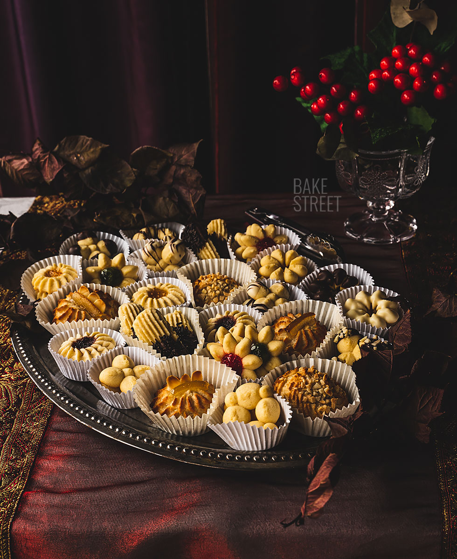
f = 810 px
**Question:** Give me the width of the pleated paper baking cup located at (179, 369), please. Measure in mm.
**Answer:** 68 millimetres

**Question:** i need the depth for the silver serving tray
Measure in mm.
**Answer:** 534 millimetres

**Question:** is the flower-shaped cookie located at (248, 351) thinner than 130 millimetres across
**Answer:** yes

**Question:** Which one's nearer, the metal serving tongs or the flower-shaped cookie located at (248, 351)?
**Answer:** the flower-shaped cookie

**Question:** Which one's further back, the glass pedestal vase or the plate of cookies?
**Answer:** the glass pedestal vase

